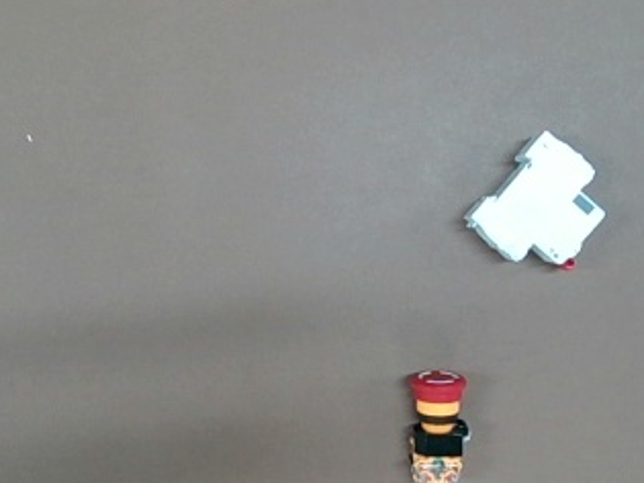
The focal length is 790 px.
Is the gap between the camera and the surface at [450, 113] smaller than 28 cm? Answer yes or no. no
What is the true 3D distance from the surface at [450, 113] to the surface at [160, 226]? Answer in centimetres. 21.4 cm
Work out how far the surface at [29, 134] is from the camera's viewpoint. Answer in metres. 0.556 m
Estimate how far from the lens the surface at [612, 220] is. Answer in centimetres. 54.6 cm
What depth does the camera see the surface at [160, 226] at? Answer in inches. 21.9 in
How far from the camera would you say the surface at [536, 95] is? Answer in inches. 21.5 in
